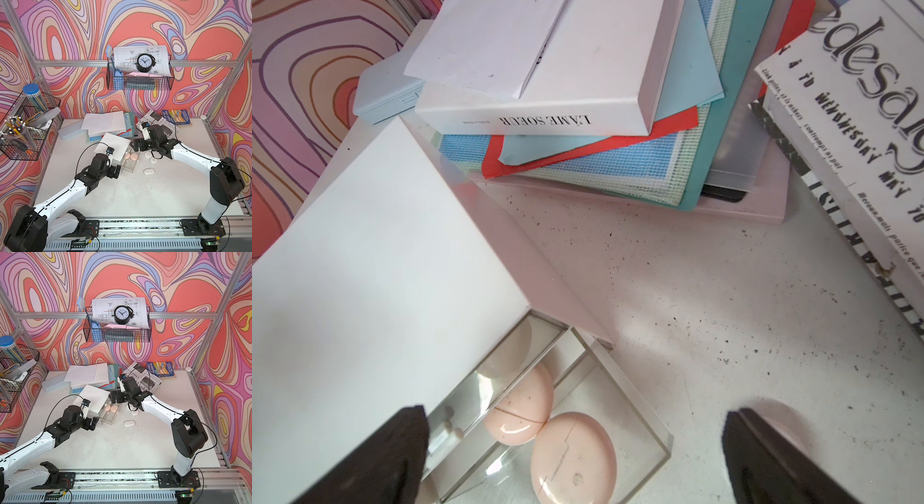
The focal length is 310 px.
> Estimate how far from the lens the white book at (542,118) is. (in mm) Reply in plain English.
The white book at (542,118) sits about 284mm away.
> The newspaper-printed box at (918,166) is how far from the camera (mm)? Reply in plain English.
Roughly 170mm.
> Let me know the depth of the spot at pixel (910,65). (in mm) Reply in plain English.
The depth is 177mm.
